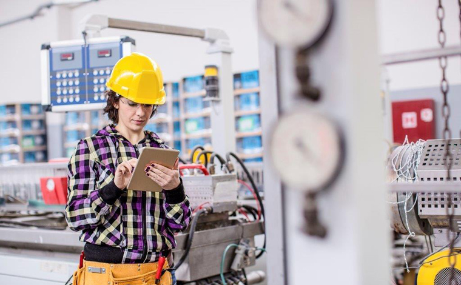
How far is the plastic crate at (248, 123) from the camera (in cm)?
828.1
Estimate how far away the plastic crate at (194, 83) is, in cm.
871.9
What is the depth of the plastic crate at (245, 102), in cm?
826.6
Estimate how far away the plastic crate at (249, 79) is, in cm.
820.3
